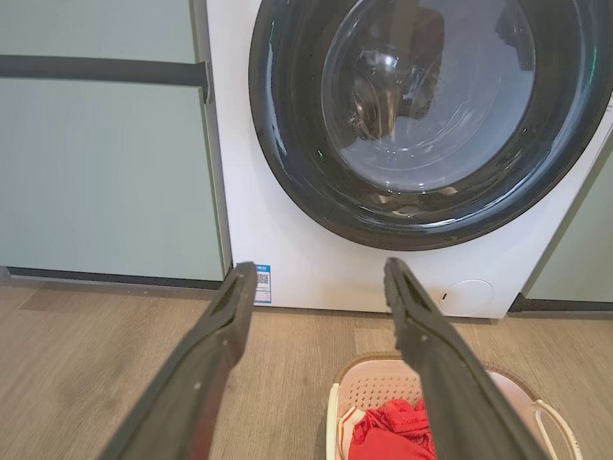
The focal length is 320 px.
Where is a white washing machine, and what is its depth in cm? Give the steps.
Pixel: (417, 113)
Edge pixels: (221, 158), (595, 158)
Size in the image = 595 - 221 = 374 px
True size ≈ 60.0 cm
Distance from the camera = focal length × true size / size in the image = 320 × 60.0 / 374 = 51.3 cm
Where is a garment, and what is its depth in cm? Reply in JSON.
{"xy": [391, 448], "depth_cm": 45.1}
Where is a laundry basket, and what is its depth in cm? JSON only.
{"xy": [376, 381], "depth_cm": 50.6}
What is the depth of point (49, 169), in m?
0.524
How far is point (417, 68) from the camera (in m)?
0.449
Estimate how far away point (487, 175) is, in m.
0.499
